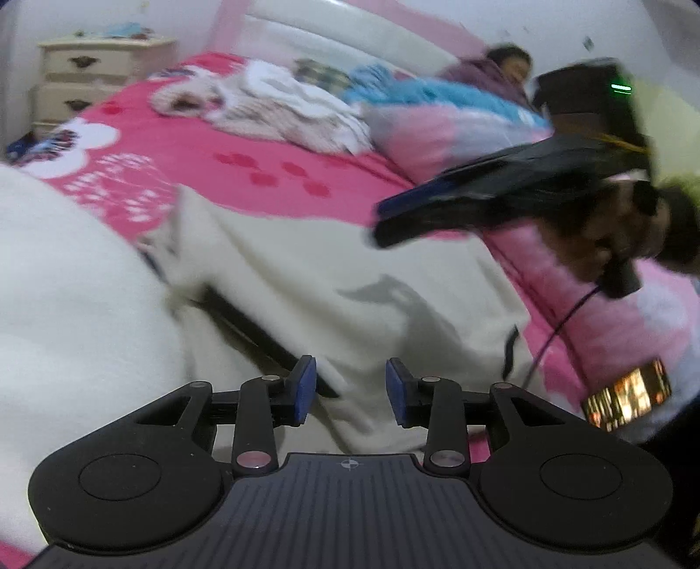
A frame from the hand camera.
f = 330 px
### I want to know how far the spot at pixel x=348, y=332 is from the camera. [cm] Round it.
27

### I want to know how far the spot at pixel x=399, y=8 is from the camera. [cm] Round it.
102

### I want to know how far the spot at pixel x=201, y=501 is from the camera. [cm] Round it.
4

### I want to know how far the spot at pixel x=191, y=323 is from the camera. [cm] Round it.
19

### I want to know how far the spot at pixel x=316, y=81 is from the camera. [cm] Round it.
100

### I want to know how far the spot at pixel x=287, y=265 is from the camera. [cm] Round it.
28

